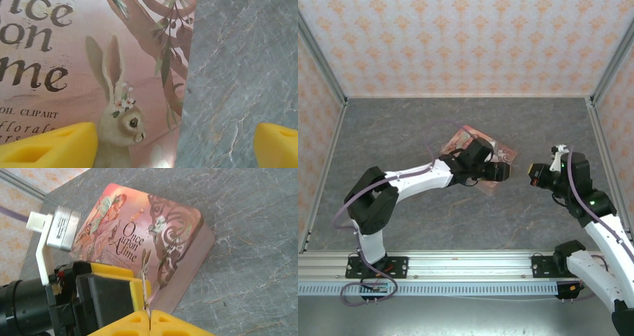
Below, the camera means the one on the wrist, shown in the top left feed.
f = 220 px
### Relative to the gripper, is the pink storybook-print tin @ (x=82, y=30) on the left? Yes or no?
yes

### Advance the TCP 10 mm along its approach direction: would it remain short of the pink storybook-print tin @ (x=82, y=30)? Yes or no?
yes

